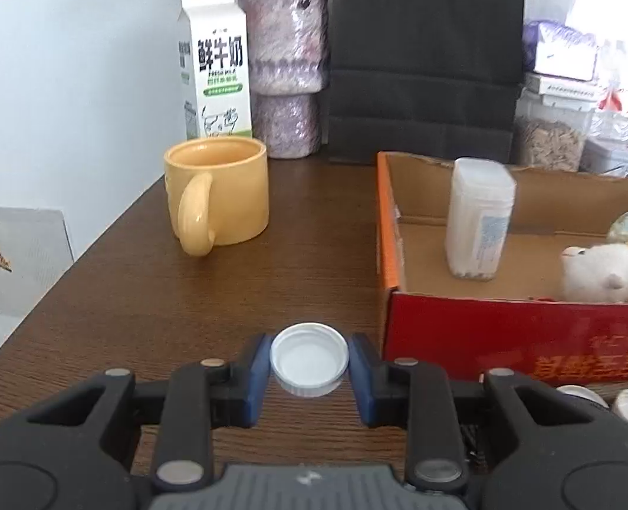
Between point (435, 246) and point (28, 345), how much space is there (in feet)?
1.15

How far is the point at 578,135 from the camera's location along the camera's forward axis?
53.5cm

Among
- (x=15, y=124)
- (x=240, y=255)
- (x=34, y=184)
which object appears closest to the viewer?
(x=240, y=255)

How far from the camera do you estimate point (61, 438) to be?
0.06 metres

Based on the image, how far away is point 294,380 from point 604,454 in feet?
0.30

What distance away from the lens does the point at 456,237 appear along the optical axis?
0.34 m

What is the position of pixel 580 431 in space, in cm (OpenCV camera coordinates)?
(4.8, 3.2, 6.4)

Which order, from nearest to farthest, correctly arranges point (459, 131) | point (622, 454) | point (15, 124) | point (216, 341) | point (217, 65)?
point (622, 454) → point (216, 341) → point (217, 65) → point (459, 131) → point (15, 124)

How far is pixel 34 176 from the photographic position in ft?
2.58

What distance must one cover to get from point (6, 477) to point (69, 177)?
874mm

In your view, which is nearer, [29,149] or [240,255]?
[240,255]

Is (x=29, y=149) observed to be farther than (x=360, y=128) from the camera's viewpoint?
Yes

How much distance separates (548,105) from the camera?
1.682 ft

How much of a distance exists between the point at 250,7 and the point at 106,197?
48.5 centimetres

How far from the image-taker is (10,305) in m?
0.98

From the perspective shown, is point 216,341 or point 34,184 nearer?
point 216,341

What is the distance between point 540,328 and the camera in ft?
0.68

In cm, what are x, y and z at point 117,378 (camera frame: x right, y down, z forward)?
(-4.5, 2.9, 9.2)

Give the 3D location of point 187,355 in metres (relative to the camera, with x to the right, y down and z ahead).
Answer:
(-0.081, 0.065, 0.271)

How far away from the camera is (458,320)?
0.21 m

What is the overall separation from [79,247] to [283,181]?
1.898 ft

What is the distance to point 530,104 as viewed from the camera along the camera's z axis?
0.52 meters

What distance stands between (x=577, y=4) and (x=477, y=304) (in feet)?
1.63
